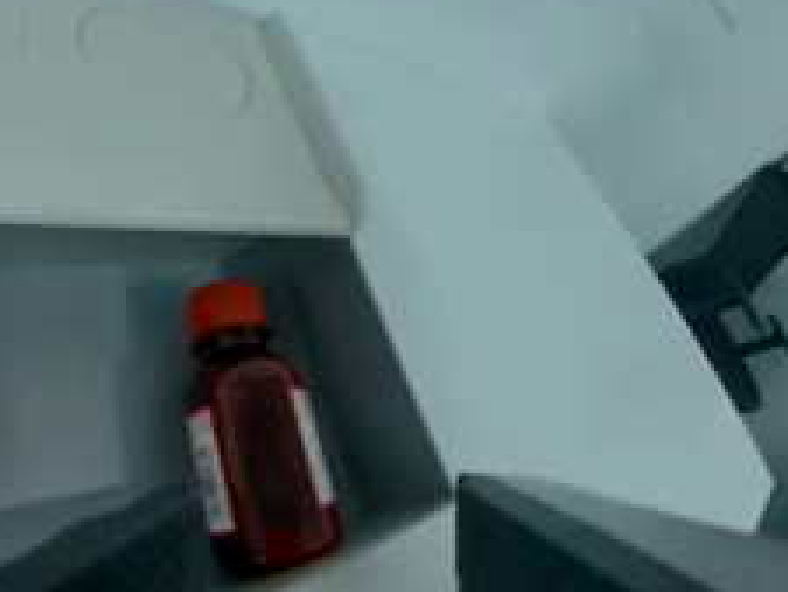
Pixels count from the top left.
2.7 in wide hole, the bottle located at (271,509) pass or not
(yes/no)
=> Yes.
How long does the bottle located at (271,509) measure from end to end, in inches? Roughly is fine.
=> About 4 in.
